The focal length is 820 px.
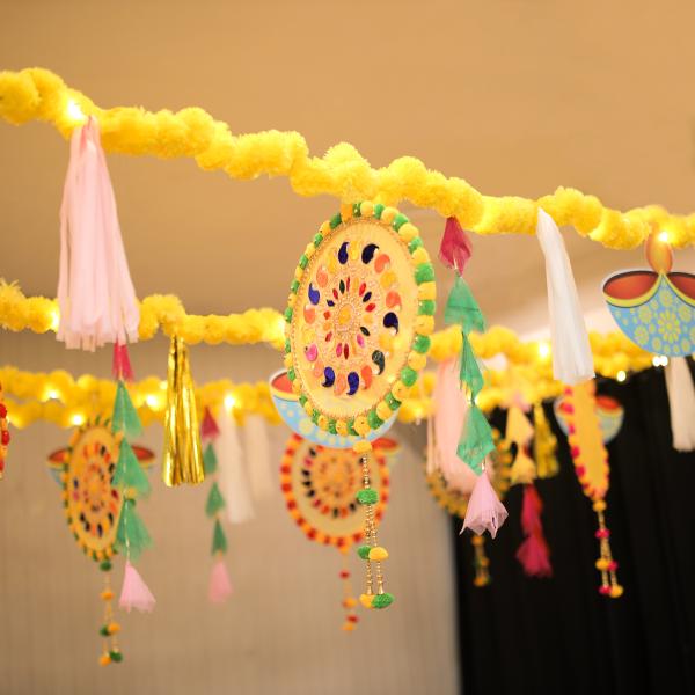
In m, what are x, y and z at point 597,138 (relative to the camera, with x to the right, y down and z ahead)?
(1.01, -0.85, 3.33)

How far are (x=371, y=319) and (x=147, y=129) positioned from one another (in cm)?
67

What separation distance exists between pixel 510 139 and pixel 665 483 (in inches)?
94.7

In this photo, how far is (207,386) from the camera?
3744mm

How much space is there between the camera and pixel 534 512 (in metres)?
4.16

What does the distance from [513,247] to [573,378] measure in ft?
7.82

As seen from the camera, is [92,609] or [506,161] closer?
[506,161]

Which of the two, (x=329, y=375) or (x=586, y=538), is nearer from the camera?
(x=329, y=375)

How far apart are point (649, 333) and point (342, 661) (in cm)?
384

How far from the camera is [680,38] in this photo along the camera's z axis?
270 centimetres

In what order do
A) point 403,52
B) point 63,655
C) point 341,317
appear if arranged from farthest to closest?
1. point 63,655
2. point 403,52
3. point 341,317

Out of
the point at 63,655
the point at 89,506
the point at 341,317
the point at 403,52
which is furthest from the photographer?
the point at 63,655

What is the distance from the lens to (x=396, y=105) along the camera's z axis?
3055 millimetres

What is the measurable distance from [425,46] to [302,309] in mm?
1110

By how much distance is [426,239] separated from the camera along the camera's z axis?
4.29 meters

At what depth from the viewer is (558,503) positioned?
212 inches

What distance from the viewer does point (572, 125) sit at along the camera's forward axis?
10.6ft

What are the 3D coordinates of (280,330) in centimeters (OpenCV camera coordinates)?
(-25, -6, 312)

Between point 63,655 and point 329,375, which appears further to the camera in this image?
point 63,655

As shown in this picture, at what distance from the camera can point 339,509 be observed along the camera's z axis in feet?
13.7

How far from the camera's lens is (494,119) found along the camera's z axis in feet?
10.5

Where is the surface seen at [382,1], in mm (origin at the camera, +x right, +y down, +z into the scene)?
(108, -1055, 2506)

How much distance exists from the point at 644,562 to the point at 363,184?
362cm
